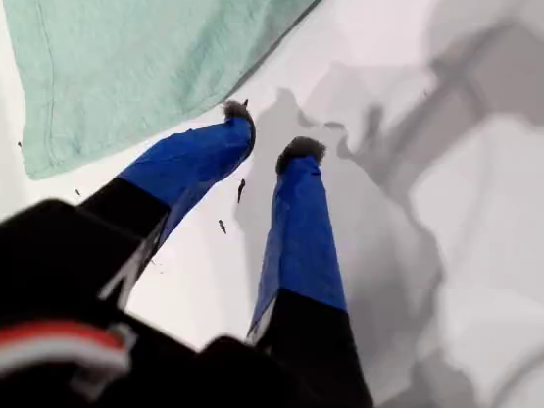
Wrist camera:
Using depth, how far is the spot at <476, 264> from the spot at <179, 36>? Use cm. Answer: Roughly 15.1 cm
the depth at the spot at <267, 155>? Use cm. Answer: Roughly 20.9 cm
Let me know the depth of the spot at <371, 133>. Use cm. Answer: Roughly 18.1 cm
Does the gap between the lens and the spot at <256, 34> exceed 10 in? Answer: No
